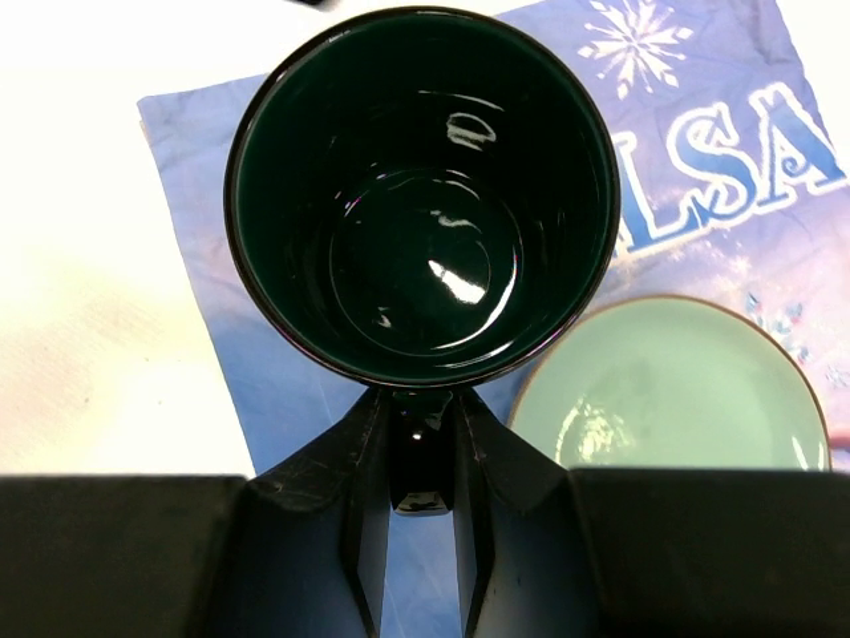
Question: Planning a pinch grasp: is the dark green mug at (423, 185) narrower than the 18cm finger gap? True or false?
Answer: True.

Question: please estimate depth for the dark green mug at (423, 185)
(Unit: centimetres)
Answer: Its depth is about 15.9cm.

